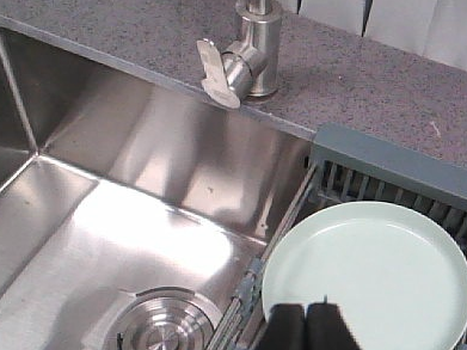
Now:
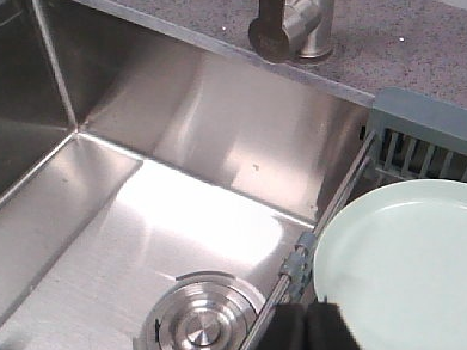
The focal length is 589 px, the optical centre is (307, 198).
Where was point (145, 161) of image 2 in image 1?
[100, 181]
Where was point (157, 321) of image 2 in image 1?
[119, 336]
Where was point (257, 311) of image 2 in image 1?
[214, 323]
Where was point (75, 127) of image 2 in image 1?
[36, 150]
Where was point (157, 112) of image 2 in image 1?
[115, 139]
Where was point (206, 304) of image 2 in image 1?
[165, 317]
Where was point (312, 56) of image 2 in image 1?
[259, 95]
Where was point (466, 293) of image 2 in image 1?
[394, 307]
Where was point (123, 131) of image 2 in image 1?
[83, 155]
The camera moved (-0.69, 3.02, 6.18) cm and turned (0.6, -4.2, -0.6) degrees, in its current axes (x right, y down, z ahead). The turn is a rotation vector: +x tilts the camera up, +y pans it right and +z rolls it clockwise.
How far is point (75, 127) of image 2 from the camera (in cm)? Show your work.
Same point in image 1: (36, 150)
Lens distortion: small
Without the rotation = (36, 150) rotated by (-0.6, 4.2, 0.6) degrees = (87, 155)
Shift in y = 155 − 127 = 28 px
Pixels from centre = 155 − 198 = -43 px
Depth = (focal length × move down − pixels from centre × move ahead) ÷ shift = (589 × 3.02 − (-43) × 6.18) ÷ 28 = (1778.78 − (-265.74)) ÷ 28 = 2044.52 ÷ 28 = 73.0 cm
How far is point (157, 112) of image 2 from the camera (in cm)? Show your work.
Same point in image 1: (115, 139)
Lens distortion: small
Without the rotation = (115, 139) rotated by (-0.6, 4.2, 0.6) degrees = (162, 145)
Shift in y = 145 − 112 = 33 px
Pixels from centre = 145 − 198 = -53 px
Depth = (focal length × move down − pixels from centre × move ahead) ÷ shift = (589 × 3.02 − (-53) × 6.18) ÷ 33 = (1778.78 − (-327.54)) ÷ 33 = 2106.32 ÷ 33 = 63.8 cm
